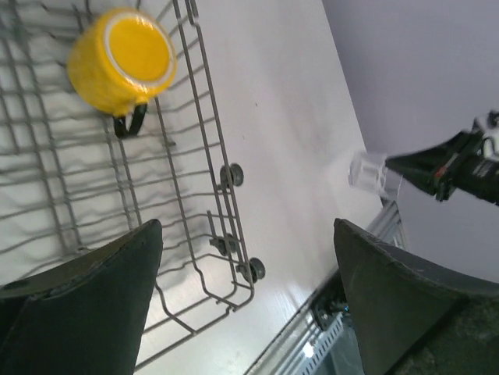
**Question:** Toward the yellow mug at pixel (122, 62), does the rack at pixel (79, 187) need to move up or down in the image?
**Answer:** Up

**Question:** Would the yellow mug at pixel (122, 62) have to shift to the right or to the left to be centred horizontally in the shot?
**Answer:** Right

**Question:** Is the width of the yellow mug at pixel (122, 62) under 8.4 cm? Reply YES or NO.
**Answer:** NO

